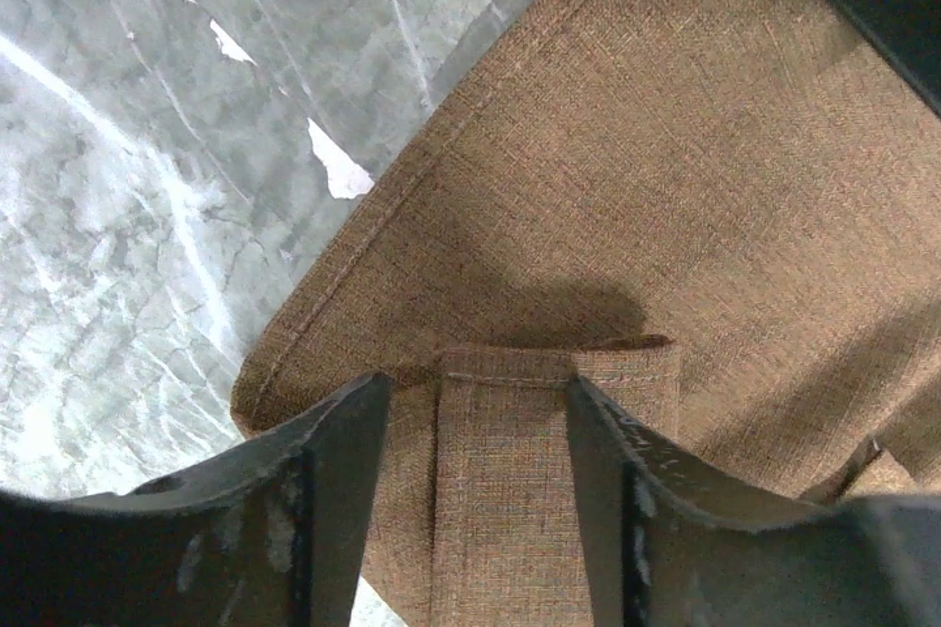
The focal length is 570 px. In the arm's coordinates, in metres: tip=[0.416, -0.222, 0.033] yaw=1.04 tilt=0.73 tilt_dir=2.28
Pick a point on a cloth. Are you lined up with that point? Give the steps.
Cloth: at (681, 175)
Spot straight below the gripper: (472, 380)
Offset right in the picture ≈ 0.068 m
Offset up in the picture ≈ 0.055 m
Picture right, in the arm's axes = (cos(yaw), sin(yaw)) = (cos(1.04), sin(1.04)) = (0.506, 0.862)
Picture up, in the arm's axes = (-sin(yaw), cos(yaw)) = (-0.862, 0.506)
Move = offset right × picture right + offset up × picture up = 0.068 × (0.506, 0.862) + 0.055 × (-0.862, 0.506) = (-0.013, 0.086) m
New position = tip + move = (0.416, -0.222) + (-0.013, 0.086) = (0.403, -0.136) m
Length of the move = √((-0.013)² + 0.086²) = 0.087 m
Lined up (within 0.02 m)? 0.087 ≥ 0.02, so no
